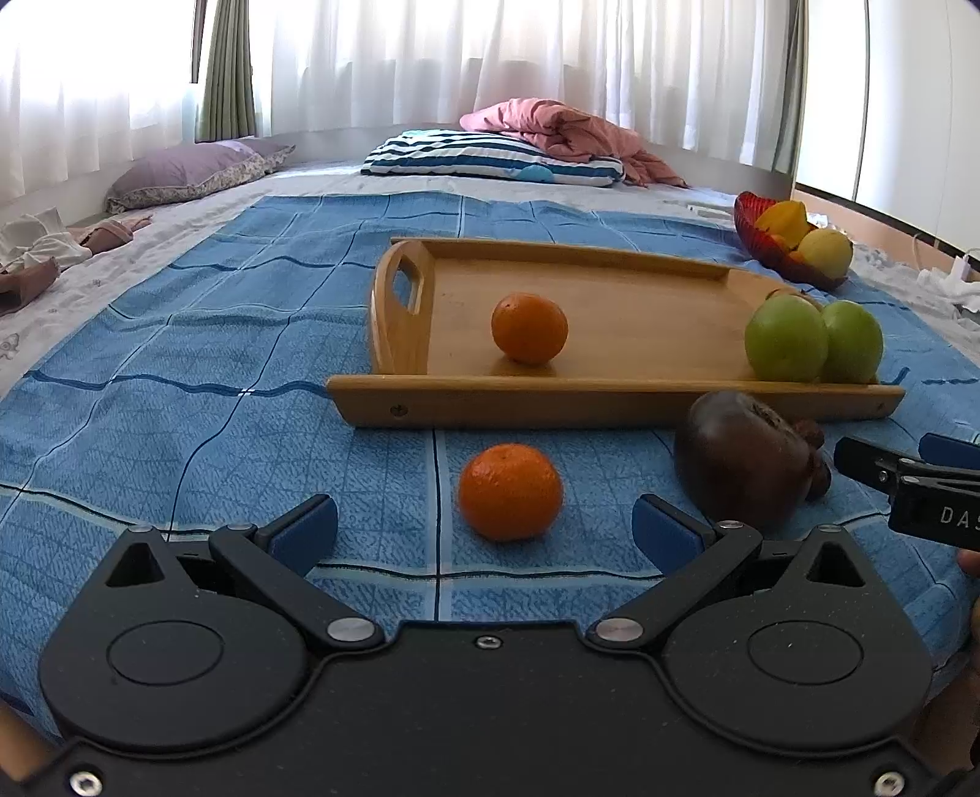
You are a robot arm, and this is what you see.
Could you tell me the width of the orange at (508, 493) in cm?
=> My estimate is 3.6 centimetres.
Say the depth of the green fruit at (784, 333). Use cm.
=> That's 23.3 centimetres.
Which is nearer in depth, the red bowl or the orange at (508, 493)?
=> The orange sits closer.
Compute the depth of the wooden tray in camera coordinates. Use cm.
=> About 32.4 centimetres from the camera.
need distance the orange at (508, 493) to the wooden tray at (655, 325)
Use cm.
=> Close to 22.7 centimetres.
